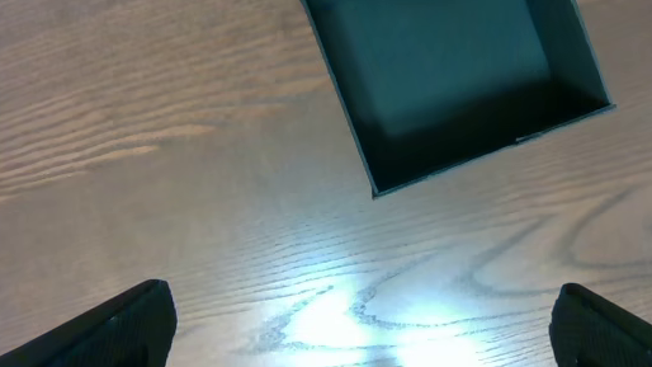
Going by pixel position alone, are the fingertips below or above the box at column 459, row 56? Below.
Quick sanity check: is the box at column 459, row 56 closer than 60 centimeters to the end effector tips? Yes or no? Yes.
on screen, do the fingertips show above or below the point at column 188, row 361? Above.
